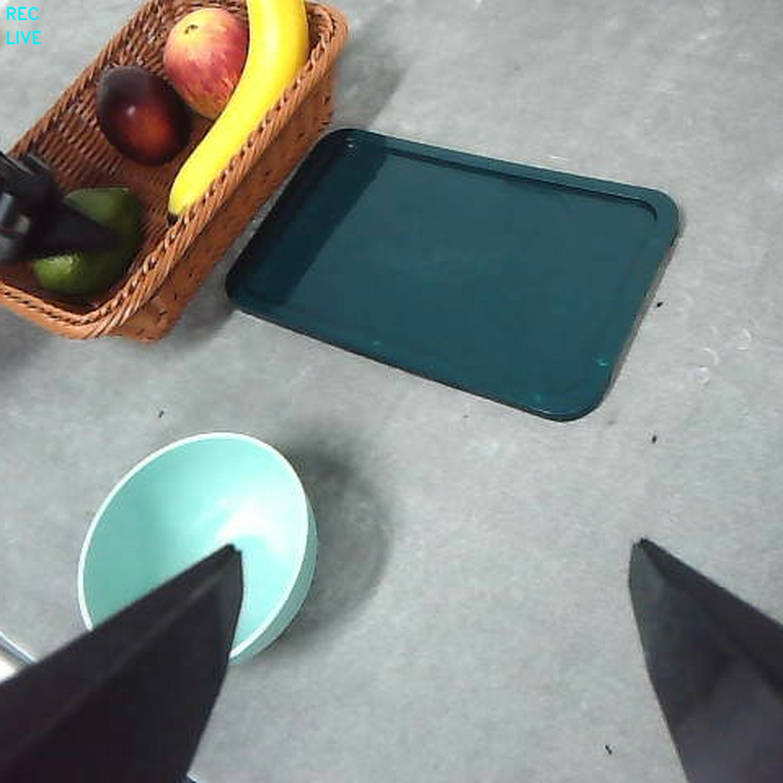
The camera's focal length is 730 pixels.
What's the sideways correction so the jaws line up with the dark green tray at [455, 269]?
right 0.5 inches
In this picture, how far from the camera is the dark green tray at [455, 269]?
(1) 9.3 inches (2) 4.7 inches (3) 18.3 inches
(3) 18.3 inches
